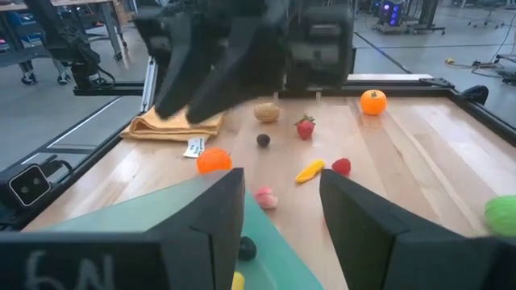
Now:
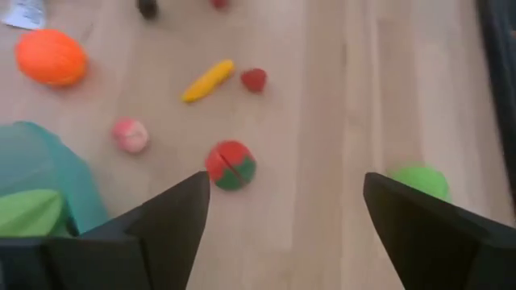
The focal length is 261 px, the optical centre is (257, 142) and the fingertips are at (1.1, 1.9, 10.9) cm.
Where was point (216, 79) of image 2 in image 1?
[316, 168]
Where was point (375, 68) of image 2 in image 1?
[426, 157]
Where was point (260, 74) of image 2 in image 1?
[347, 162]
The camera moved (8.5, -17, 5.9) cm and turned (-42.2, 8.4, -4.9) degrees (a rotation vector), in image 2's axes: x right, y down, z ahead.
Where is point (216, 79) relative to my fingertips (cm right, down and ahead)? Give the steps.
In image 1: (316, 168)
Lens distortion: small
Without the rotation = (316, 168) rotated by (42.2, -8.4, 4.9) degrees = (291, -44)
Disparity in y = -44 - 79 = -123 px
Pixels from centre = -44 - 142 = -186 px
Depth = (focal length * move down - pixels from centre * move ahead) / disparity = (261 * (-17) - (-186) * 5.9) / (-123) = (-4437 - (-1097.4)) / (-123) = -3339.6 / (-123) = 27.2 cm
Right of the camera = (x - centre x) * depth / focal length = (216 - 257) * 27.2 / 261 = -4.3 cm
Down from the camera = (y - centre y) * depth / focal length = (79 - 142) * 27.2 / 261 = -6.6 cm
Offset = (right, down, depth) - fingertips = (-4.3, -6.6, 27.2) - (1.1, 1.9, 10.9) = (-5.4, -8.5, 16.3) cm
Between the fingers? no
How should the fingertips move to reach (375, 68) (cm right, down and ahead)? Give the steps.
In image 1: (426, 157)
Lens distortion: small
Without the rotation = (426, 157) rotated by (42.2, -8.4, 4.9) degrees = (415, -41)
Disparity in y = -41 - 68 = -109 px
Pixels from centre = -41 - 142 = -183 px
Depth = (focal length * move down - pixels from centre * move ahead) / disparity = (261 * (-17) - (-183) * 5.9) / (-109) = (-4437 - (-1079.7)) / (-109) = -3357.3 / (-109) = 30.8 cm
Right of the camera: about 14.1 cm
Down from the camera: about -8.9 cm
Offset = (right, down, depth) - fingertips = (14.1, -8.9, 30.8) - (1.1, 1.9, 10.9) = (13.0, -10.8, 19.9) cm
Between the fingers? no
